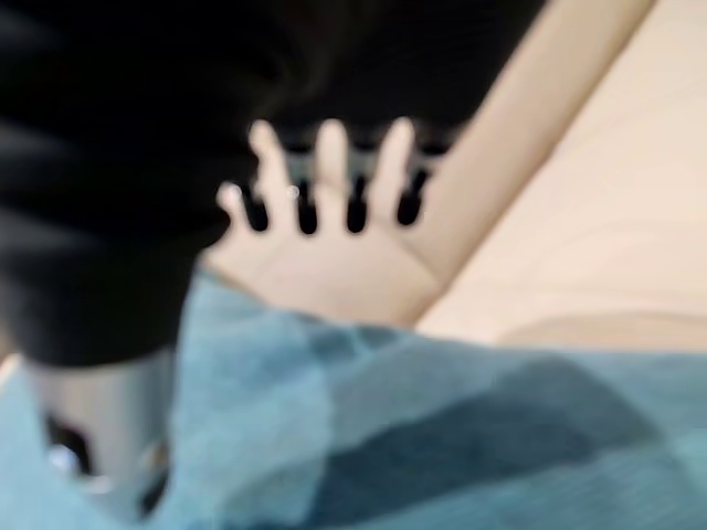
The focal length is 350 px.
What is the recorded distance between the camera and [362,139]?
0.341 ft

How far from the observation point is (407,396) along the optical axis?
123 mm

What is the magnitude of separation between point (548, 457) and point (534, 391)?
0.076ft

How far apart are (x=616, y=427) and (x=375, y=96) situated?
12.0cm

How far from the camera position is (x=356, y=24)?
0.217ft

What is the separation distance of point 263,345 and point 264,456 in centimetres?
4.5

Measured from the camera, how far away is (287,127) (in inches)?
3.97

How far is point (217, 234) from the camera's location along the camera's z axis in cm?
6.0

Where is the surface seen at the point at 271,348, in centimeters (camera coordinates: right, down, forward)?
(-2.7, 2.8, 14.4)

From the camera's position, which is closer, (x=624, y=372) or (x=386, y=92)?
(x=386, y=92)

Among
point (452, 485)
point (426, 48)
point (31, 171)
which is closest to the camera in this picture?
point (31, 171)

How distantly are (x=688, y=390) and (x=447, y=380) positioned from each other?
75 mm

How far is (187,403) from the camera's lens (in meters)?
0.129

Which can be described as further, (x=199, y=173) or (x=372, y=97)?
(x=372, y=97)

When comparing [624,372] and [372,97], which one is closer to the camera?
[372,97]

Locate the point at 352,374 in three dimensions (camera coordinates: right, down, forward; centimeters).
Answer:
(0.6, 3.6, 13.3)

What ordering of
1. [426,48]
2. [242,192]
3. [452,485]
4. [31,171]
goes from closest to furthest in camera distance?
[31,171] → [426,48] → [452,485] → [242,192]

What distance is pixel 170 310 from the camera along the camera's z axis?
6.1cm

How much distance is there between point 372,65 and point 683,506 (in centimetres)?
13.6

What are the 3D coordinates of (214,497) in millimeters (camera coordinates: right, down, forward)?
(-36, 64, 104)

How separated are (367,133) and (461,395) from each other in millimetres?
91

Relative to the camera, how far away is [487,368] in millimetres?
130

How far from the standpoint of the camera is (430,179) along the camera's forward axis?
0.129 meters
